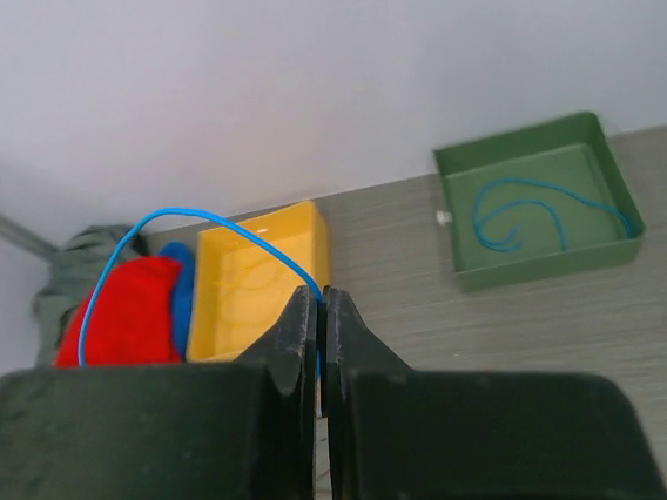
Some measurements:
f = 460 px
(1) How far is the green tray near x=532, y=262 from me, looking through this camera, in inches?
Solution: Estimated at 19.3 inches.
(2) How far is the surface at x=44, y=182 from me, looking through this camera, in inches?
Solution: Estimated at 27.6 inches.
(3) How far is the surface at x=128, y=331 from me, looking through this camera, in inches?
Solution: Estimated at 24.5 inches.
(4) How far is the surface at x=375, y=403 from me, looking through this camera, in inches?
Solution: Estimated at 1.3 inches.
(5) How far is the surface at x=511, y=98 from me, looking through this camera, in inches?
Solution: Estimated at 21.1 inches.
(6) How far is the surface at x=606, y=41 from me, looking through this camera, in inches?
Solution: Estimated at 18.4 inches.
